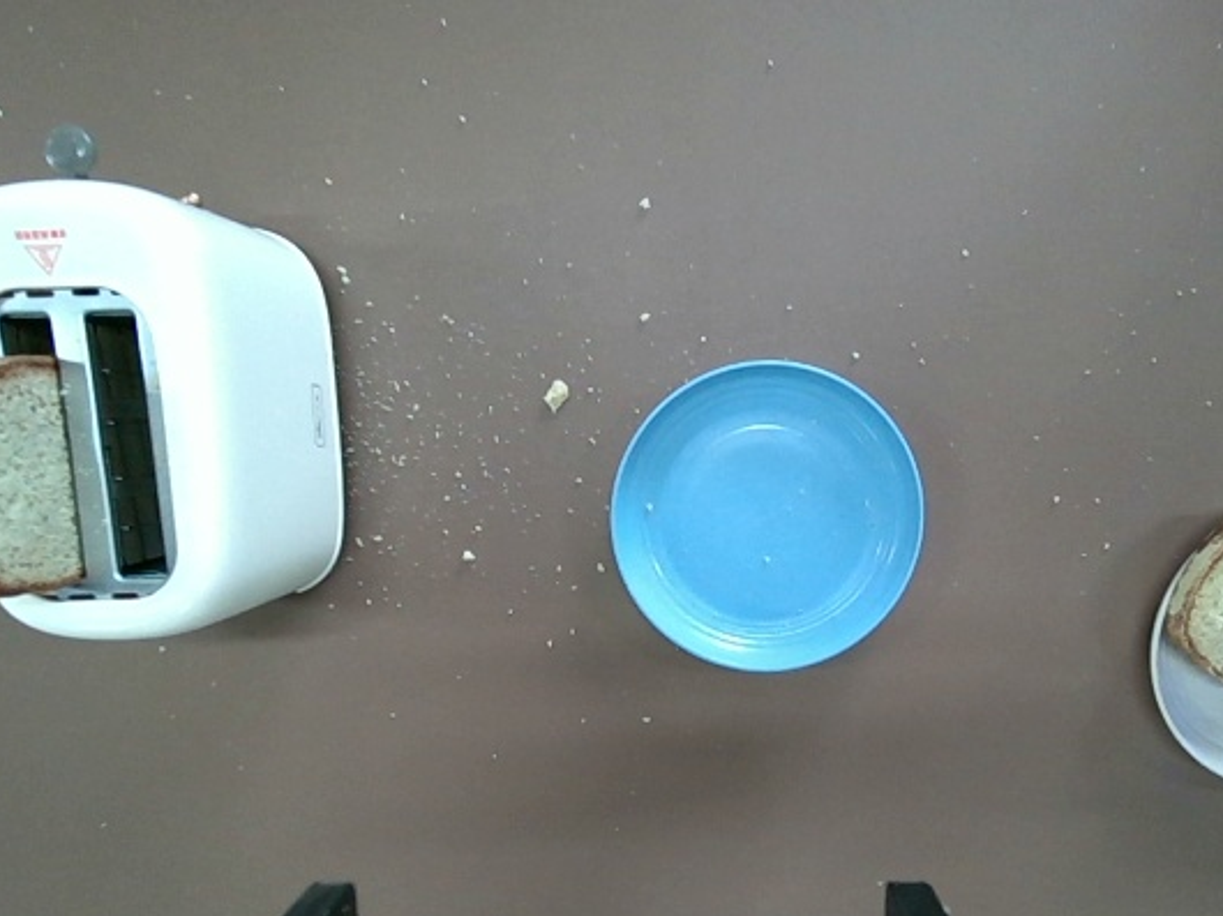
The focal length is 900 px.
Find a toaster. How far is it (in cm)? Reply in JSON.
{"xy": [183, 321], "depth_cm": 42.3}
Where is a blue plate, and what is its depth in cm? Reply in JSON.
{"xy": [769, 497], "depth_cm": 58.1}
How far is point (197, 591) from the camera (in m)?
0.44
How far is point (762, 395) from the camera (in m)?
0.56
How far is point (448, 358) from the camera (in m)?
0.58
